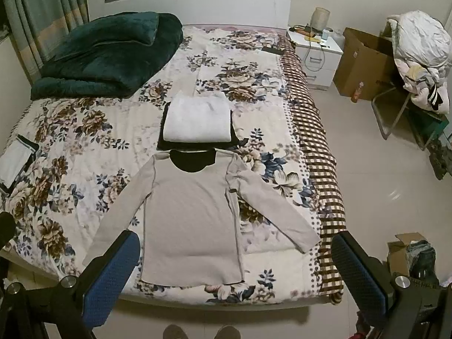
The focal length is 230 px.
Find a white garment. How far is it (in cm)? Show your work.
Pixel: (195, 118)
Edge pixels: (166, 117), (230, 117)
Apparent size = 230 - 166 = 64 px
Physical size ≈ 22.2 cm
Distance = focal length * physical size / apparent size = 230 * 22.2 / 64 = 79.8 cm
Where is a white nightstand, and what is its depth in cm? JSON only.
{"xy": [320, 59], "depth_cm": 152.9}
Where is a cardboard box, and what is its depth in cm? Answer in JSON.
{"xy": [367, 57], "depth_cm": 141.5}
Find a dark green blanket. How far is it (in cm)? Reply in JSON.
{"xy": [106, 59], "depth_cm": 92.2}
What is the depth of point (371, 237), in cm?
111.1
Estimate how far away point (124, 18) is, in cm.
101.8
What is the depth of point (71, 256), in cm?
56.0
